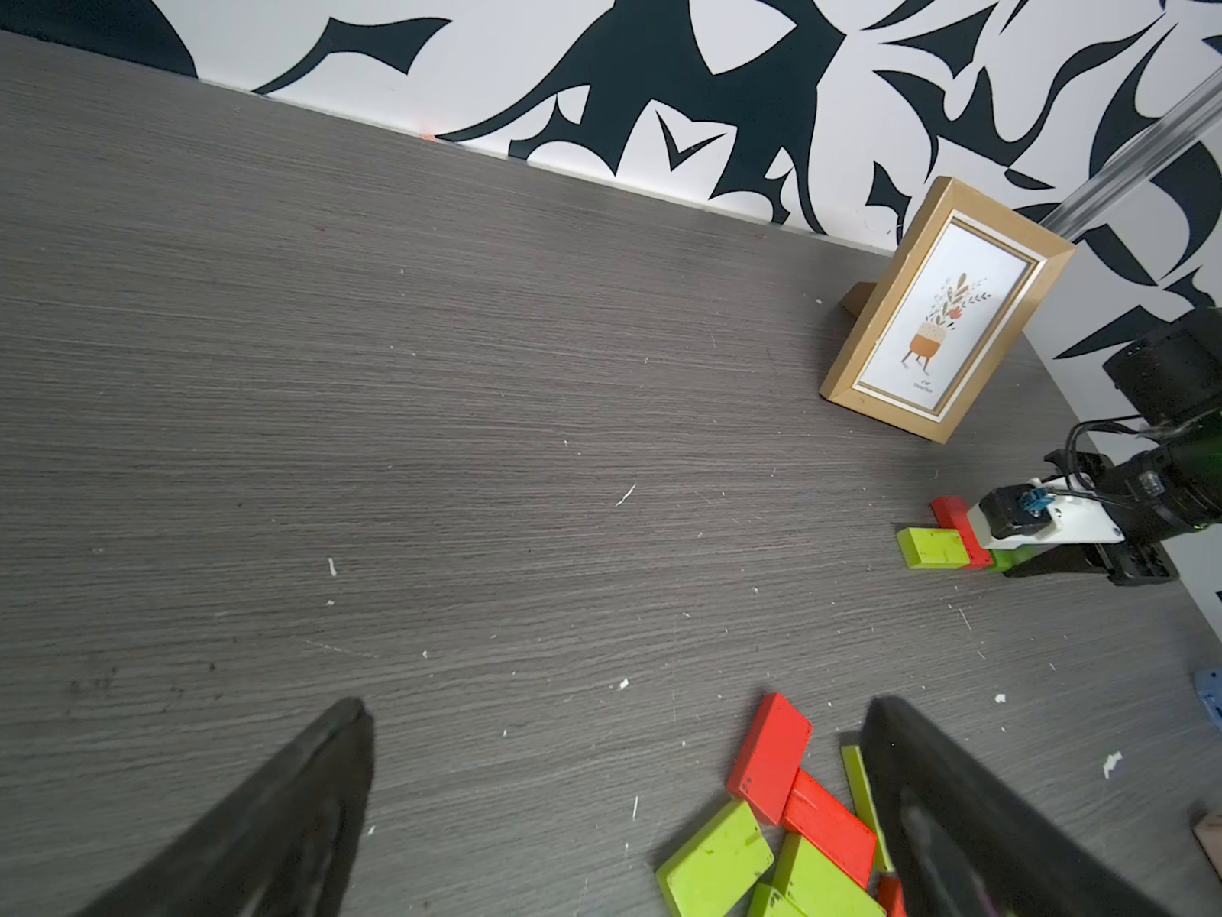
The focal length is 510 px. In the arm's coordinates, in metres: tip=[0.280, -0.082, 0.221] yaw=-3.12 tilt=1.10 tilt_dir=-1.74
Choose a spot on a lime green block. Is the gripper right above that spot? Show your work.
Lime green block: at (725, 857)
Spot straight below the gripper: (465, 782)
Offset right in the picture ≈ 0.136 m
Offset up in the picture ≈ -0.030 m
Picture right, in the arm's axes = (cos(yaw), sin(yaw)) = (cos(-3.12), sin(-3.12)) = (-1.000, -0.022)
Picture up, in the arm's axes = (-sin(yaw), cos(yaw)) = (0.022, -1.000)
Move = offset right × picture right + offset up × picture up = 0.136 × (-1.000, -0.022) + (-0.030) × (0.022, -1.000) = (-0.137, 0.027) m
New position = tip + move = (0.280, -0.082) + (-0.137, 0.027) = (0.143, -0.055) m
Distance to move = √((-0.137)² + 0.027²) = 0.140 m
Lined up (within 0.02 m)? 0.140 ≥ 0.02, so no
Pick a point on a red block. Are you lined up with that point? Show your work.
Red block: at (771, 756)
Spot straight below the gripper: (465, 782)
Offset right in the picture ≈ 0.172 m
Offset up in the picture ≈ 0.014 m
Picture right, in the arm's axes = (cos(yaw), sin(yaw)) = (cos(-3.12), sin(-3.12)) = (-1.000, -0.022)
Picture up, in the arm's axes = (-sin(yaw), cos(yaw)) = (0.022, -1.000)
Move = offset right × picture right + offset up × picture up = 0.172 × (-1.000, -0.022) + 0.014 × (0.022, -1.000) = (-0.172, -0.018) m
New position = tip + move = (0.280, -0.082) + (-0.172, -0.018) = (0.108, -0.100) m
Distance to move = √((-0.172)² + (-0.018)²) = 0.173 m
Lined up (within 0.02 m)? 0.173 ≥ 0.02, so no
